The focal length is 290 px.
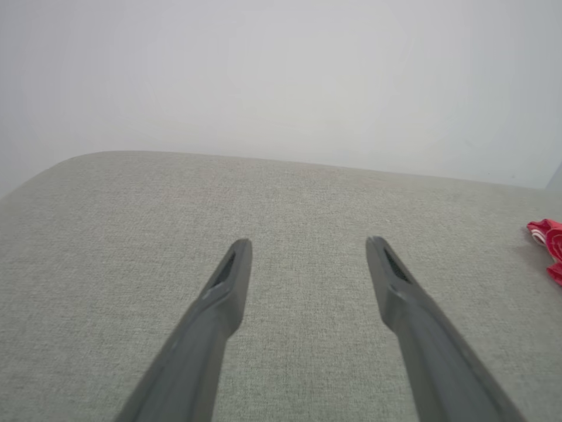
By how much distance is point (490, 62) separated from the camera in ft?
1.73

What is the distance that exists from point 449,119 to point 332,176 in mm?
375

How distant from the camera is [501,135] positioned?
2.010 ft

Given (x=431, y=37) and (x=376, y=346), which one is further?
(x=431, y=37)

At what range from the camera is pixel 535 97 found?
563mm

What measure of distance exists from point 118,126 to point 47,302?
475mm

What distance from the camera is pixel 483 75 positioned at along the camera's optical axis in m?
0.54

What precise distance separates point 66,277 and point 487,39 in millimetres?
736

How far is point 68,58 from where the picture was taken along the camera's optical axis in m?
0.54

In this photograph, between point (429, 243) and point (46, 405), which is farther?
point (429, 243)

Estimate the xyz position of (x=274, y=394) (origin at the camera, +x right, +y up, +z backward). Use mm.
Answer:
(-4, -110, -177)

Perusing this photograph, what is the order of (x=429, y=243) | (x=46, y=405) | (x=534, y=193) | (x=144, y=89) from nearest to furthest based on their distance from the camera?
(x=46, y=405)
(x=429, y=243)
(x=534, y=193)
(x=144, y=89)

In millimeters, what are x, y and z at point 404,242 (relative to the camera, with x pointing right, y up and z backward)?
(126, -33, -286)

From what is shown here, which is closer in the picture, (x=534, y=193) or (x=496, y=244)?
(x=496, y=244)

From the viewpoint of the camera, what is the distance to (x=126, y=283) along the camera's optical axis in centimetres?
24.1

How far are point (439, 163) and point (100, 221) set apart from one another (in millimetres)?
668

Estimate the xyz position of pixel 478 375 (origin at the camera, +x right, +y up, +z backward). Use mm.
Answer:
(38, -32, -52)

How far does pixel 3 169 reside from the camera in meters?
0.65

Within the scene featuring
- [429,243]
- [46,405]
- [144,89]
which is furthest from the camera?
[144,89]

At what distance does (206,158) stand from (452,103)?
514 millimetres

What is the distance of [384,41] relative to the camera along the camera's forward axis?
0.51 meters

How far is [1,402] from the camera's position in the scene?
6.79 inches

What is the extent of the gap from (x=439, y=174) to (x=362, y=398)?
62.9 cm
